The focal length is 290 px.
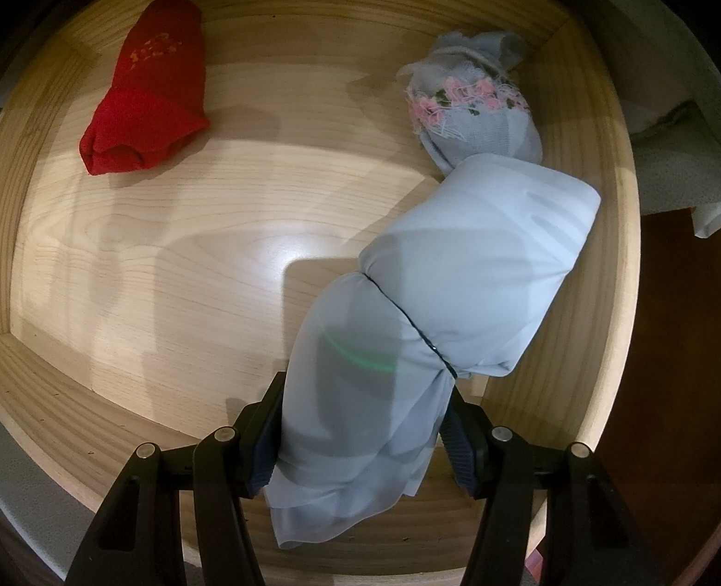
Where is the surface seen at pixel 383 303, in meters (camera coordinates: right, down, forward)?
(0.006, 0.003, 0.073)

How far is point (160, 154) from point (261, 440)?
0.429 feet

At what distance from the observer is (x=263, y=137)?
0.116 meters

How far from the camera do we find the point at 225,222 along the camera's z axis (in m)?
0.116

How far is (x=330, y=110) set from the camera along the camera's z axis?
0.118 m

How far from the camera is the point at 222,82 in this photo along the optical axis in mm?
112

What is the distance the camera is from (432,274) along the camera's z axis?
0.229ft

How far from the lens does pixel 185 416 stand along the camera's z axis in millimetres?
116

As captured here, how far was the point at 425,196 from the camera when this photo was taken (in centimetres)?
12.3

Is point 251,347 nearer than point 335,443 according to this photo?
No

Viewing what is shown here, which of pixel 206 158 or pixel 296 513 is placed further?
pixel 206 158

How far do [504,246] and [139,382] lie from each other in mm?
174

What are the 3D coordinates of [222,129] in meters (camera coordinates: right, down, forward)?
(-0.069, -0.083, 0.114)

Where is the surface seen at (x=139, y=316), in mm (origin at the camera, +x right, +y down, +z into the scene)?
(-112, 10, 113)

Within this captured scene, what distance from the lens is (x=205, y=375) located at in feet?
0.383

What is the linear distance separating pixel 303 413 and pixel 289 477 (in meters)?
0.026

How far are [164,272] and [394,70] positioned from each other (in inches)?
6.20

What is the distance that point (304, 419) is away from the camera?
0.074 metres

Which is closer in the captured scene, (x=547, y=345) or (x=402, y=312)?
(x=402, y=312)

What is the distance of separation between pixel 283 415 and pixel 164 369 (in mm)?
84

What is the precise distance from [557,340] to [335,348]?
100 mm
